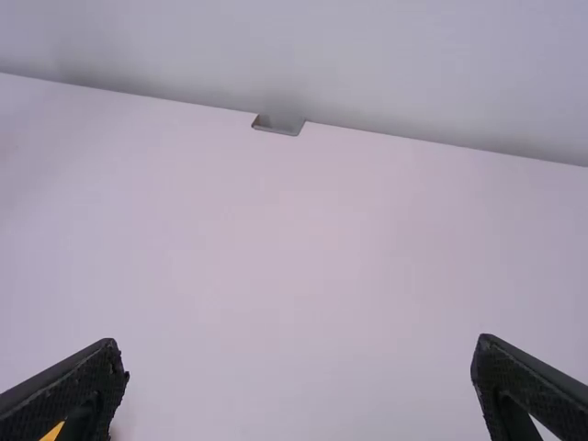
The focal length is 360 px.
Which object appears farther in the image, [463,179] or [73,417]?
[463,179]

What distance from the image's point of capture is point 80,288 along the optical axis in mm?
336

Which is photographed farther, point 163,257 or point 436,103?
point 436,103

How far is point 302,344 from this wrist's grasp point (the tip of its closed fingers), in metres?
0.204

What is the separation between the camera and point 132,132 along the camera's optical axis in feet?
1.558

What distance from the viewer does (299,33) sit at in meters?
0.402

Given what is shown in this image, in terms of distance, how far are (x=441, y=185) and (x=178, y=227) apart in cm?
27.8

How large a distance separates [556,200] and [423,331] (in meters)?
0.204

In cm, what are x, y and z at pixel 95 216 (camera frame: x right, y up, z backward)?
(-21.7, 0.9, -38.9)

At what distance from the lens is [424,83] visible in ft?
1.303

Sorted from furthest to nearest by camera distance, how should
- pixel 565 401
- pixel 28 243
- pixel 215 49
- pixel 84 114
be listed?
pixel 84 114, pixel 215 49, pixel 28 243, pixel 565 401

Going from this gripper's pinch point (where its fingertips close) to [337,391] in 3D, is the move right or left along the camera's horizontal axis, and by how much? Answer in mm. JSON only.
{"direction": "right", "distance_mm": 31}

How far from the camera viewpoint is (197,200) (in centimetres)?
39.2

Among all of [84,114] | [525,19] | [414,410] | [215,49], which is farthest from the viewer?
[84,114]

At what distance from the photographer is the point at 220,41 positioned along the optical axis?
17.43 inches

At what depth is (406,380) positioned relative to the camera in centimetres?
26.7

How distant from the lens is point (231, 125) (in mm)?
468

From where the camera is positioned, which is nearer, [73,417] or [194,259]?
[73,417]

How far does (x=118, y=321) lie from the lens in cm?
31.3

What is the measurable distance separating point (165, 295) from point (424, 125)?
0.348 metres

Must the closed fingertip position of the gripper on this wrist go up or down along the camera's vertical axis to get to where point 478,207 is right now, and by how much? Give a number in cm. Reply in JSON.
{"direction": "up", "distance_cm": 5.2}

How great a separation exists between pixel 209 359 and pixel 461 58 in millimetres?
374

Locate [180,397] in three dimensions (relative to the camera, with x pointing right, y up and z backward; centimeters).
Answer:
(-8.7, -13.1, -27.2)

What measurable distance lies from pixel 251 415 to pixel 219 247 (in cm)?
15.4

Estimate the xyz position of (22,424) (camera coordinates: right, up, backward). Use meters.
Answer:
(-0.048, -0.035, -0.063)

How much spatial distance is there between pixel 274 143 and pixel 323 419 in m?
0.304

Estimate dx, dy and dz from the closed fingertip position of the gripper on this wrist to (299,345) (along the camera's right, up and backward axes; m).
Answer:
(0.002, -0.062, -0.194)
